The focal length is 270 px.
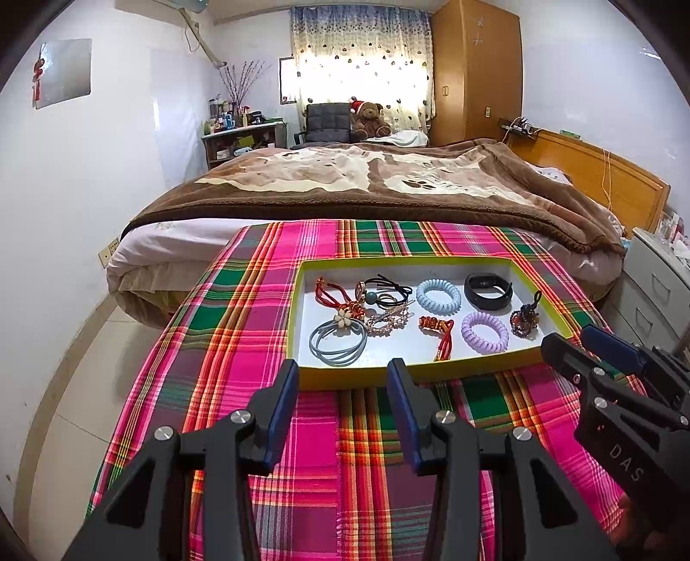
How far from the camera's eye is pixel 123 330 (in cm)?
92.3

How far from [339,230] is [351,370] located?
294mm

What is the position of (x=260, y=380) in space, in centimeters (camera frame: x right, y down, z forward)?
(-7.2, 8.4, 20.6)

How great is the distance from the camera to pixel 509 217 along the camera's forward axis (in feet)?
1.86

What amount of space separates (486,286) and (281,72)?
9.166ft

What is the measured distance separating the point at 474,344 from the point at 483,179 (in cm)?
120.2

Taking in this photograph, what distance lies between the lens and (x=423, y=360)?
0.22 metres

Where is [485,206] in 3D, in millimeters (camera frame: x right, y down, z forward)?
(350, -189, 581)

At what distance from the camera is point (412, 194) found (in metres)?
0.81

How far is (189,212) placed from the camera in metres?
0.59

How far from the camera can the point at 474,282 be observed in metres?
0.30

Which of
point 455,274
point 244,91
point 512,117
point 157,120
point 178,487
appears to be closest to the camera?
point 178,487

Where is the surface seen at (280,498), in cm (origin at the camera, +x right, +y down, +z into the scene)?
(-4.2, 14.1, 12.7)

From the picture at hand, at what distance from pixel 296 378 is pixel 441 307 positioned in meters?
0.20

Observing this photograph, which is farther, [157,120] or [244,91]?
[244,91]

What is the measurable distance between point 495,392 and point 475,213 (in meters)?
0.50

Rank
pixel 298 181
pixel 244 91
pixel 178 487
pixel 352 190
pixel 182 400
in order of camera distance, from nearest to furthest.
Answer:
pixel 178 487
pixel 182 400
pixel 352 190
pixel 298 181
pixel 244 91

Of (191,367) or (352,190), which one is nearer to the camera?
(191,367)

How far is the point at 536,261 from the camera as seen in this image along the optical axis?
1.212ft

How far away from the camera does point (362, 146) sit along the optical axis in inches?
66.78

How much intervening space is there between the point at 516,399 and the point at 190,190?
927 millimetres

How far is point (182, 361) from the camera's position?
215 mm

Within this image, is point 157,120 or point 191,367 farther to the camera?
point 157,120
